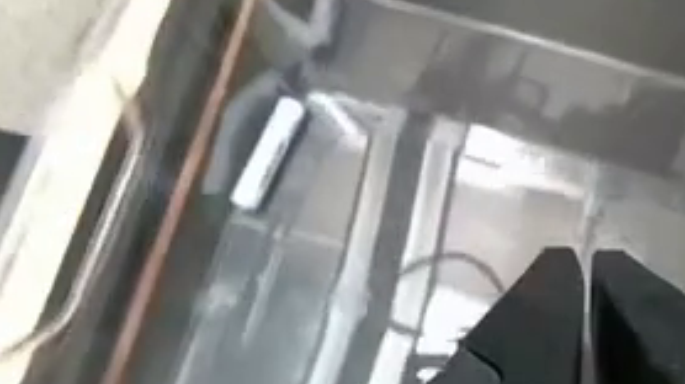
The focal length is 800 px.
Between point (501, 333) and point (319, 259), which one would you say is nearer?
point (501, 333)

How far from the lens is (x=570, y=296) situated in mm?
85

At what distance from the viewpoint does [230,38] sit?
0.328 metres

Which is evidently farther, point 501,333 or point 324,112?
point 324,112

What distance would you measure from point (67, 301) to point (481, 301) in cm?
14.5

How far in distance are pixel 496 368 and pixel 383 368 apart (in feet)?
0.753

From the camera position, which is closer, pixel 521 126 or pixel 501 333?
pixel 501 333

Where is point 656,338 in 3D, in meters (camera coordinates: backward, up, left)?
(-0.073, -0.014, -0.030)

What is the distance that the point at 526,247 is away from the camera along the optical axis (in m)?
0.291

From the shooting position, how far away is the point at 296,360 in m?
0.301

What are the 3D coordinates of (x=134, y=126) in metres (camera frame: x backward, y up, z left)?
(-0.313, 0.024, 0.074)

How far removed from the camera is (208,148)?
321mm

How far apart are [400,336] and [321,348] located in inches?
1.14

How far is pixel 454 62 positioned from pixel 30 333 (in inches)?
6.97

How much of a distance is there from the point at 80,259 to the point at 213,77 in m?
0.082

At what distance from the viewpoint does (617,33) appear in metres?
0.298

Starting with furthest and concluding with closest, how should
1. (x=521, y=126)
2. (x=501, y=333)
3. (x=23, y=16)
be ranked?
1. (x=23, y=16)
2. (x=521, y=126)
3. (x=501, y=333)

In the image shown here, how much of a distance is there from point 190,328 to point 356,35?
0.414ft

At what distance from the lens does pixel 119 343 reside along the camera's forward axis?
31.4cm

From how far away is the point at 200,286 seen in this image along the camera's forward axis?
1.026 feet

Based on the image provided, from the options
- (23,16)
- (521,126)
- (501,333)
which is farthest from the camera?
(23,16)

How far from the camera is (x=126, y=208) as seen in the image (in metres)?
0.312

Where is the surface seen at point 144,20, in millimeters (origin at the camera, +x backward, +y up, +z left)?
(-317, 65, 72)
